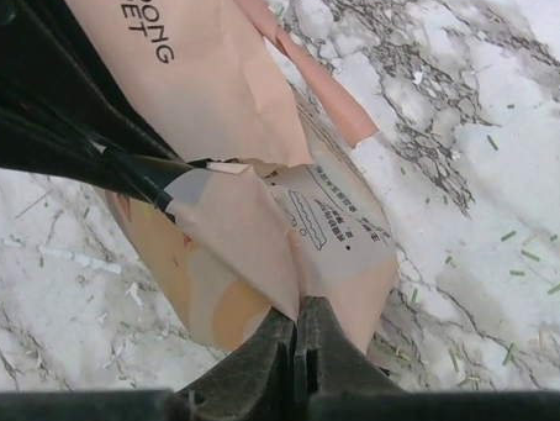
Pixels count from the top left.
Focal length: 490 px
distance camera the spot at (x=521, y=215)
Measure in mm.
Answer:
It's roughly 268 mm from the lens.
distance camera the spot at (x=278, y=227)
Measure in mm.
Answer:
It's roughly 138 mm from the lens.
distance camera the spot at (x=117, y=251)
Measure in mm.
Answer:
It's roughly 321 mm from the lens.
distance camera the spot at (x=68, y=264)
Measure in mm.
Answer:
It's roughly 327 mm from the lens.
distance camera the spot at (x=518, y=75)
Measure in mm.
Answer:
It's roughly 287 mm from the lens.
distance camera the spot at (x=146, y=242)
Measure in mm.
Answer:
It's roughly 190 mm from the lens.
